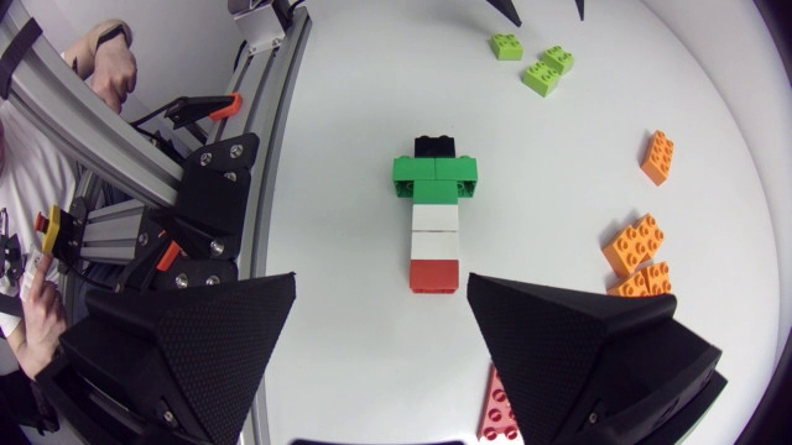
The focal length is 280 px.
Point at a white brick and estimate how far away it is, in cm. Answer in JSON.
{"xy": [436, 216], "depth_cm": 19.0}
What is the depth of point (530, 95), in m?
0.26
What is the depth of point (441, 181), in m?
0.20
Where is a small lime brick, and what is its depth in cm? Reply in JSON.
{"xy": [557, 57], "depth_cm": 25.4}
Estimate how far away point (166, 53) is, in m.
0.77
